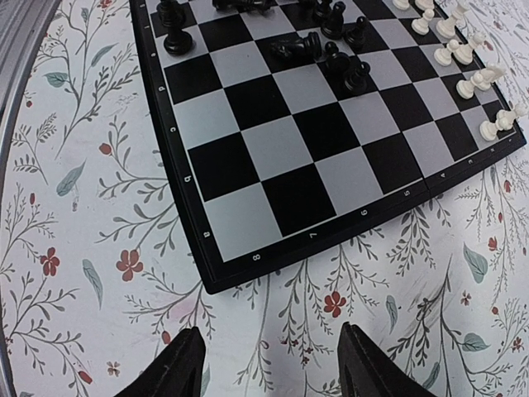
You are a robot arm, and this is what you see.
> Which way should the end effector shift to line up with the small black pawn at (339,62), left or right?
right
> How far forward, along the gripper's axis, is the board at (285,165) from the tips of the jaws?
8.3 cm
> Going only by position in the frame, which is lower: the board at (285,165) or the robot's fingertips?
the robot's fingertips
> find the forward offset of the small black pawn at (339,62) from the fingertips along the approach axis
11.8 cm
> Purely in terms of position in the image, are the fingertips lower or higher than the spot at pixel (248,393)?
higher
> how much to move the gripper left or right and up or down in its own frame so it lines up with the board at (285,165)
right 1.0 cm, then up 3.7 cm
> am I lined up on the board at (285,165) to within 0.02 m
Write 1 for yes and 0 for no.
0
